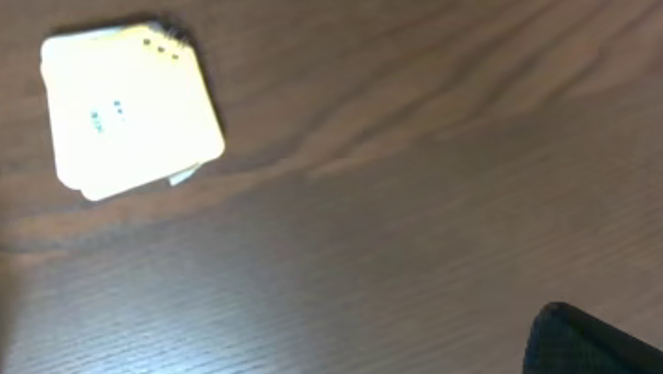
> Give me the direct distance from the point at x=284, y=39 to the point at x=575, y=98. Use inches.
Around 6.7 in.
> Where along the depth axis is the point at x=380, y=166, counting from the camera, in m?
That's 0.344 m.
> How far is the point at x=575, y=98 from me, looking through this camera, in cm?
Maybe 36.3 cm.
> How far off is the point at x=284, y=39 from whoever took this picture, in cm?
It's 32.9 cm away.
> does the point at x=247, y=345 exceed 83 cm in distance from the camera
No
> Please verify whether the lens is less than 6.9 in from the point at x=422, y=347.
No
